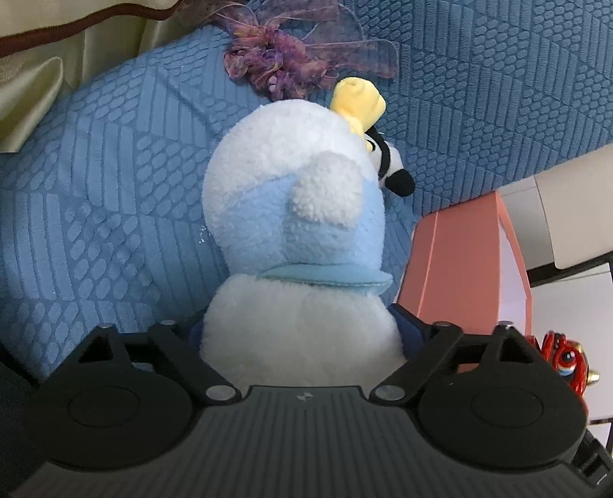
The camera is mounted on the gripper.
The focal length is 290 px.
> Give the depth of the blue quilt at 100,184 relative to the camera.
13 cm.
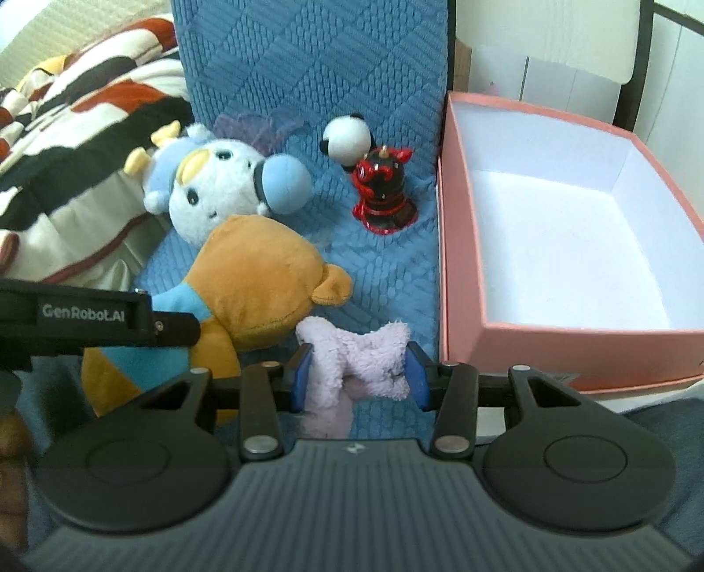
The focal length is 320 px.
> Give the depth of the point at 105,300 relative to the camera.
9 cm.
